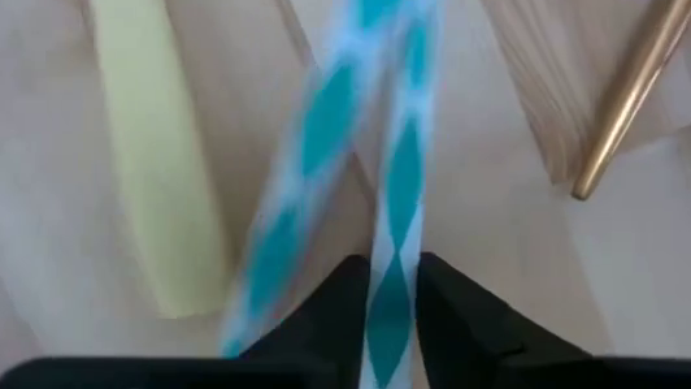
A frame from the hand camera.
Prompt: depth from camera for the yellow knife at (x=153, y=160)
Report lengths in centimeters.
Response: 7.8 cm

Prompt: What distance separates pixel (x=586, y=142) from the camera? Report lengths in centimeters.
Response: 8.7 cm

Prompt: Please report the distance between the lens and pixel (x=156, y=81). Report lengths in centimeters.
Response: 7.6 cm

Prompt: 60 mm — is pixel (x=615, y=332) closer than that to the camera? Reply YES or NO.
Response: NO

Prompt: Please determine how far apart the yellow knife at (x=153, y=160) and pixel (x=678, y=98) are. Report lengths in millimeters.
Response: 106 mm

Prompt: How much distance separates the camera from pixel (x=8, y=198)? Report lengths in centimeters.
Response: 8.2 cm

